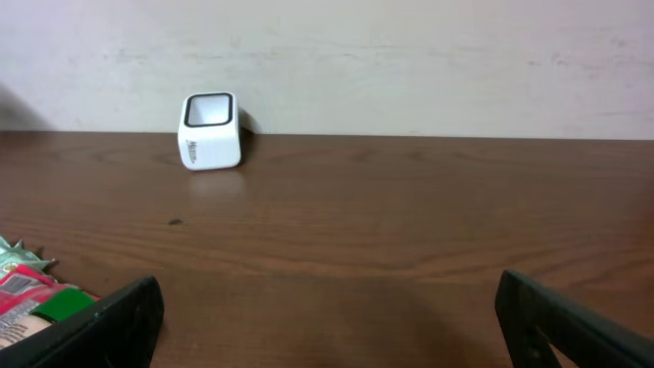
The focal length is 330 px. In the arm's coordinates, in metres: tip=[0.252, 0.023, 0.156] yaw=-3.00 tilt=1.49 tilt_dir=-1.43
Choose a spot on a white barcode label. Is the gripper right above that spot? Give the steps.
White barcode label: pixel (18, 282)
Going straight down, the gripper lands: below the picture
Gap right in the picture ≈ -0.271 m
Gap up in the picture ≈ 0.139 m
Picture right, in the arm's axes = (cos(yaw), sin(yaw)) = (cos(-3.00), sin(-3.00)) = (-0.990, -0.141)
Picture up, in the arm's axes = (-sin(yaw), cos(yaw)) = (0.141, -0.990)
Move = gap right × picture right + gap up × picture up = -0.271 × (-0.990, -0.141) + 0.139 × (0.141, -0.990) = (0.288, -0.099) m
Target = tip + move = (0.252, 0.023) + (0.288, -0.099) = (0.540, -0.076) m
Length of the move = √(0.288² + (-0.099)²) = 0.305 m
Lined up (within 0.02 m)? 0.305 ≥ 0.02, so no
